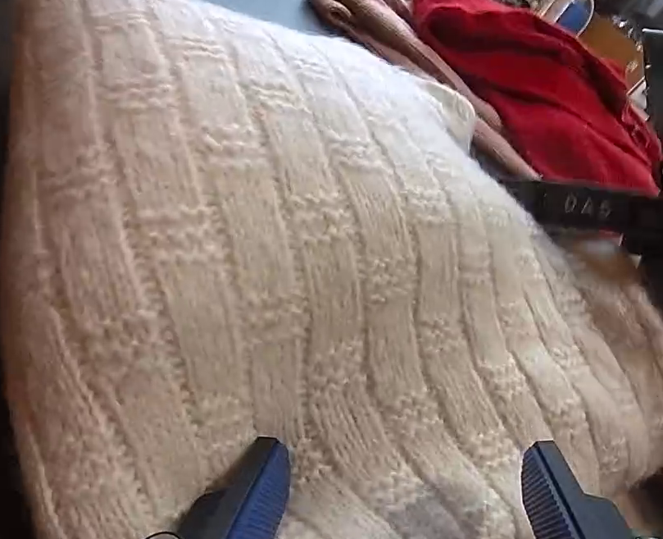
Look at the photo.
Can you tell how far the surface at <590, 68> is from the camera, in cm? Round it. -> I'd estimate 50 cm.
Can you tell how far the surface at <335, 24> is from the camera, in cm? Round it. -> I'd estimate 48 cm.
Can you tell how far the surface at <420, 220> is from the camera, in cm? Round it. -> I'd estimate 14 cm.
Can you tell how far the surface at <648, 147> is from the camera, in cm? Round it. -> I'd estimate 53 cm.
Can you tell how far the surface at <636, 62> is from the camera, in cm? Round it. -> I'd estimate 189 cm.
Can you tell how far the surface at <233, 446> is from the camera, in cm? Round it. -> I'd estimate 11 cm.
